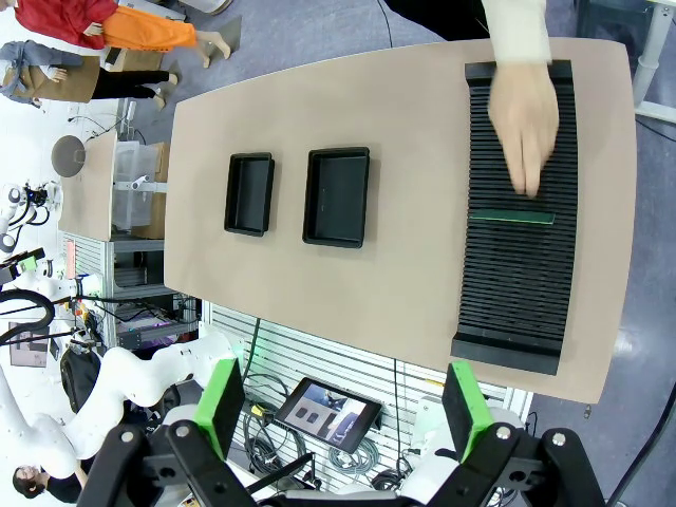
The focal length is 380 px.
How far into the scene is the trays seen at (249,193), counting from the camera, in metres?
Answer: I'd estimate 0.887 m.
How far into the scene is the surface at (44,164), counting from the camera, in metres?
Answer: The camera is 2.544 m from the surface at (44,164).
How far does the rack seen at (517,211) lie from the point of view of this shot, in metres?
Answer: About 0.538 m from the camera.
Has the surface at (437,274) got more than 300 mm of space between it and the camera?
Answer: Yes.
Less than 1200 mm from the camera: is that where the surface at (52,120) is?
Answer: No.
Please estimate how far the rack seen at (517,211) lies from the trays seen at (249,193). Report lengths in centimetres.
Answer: About 60.8 cm apart.
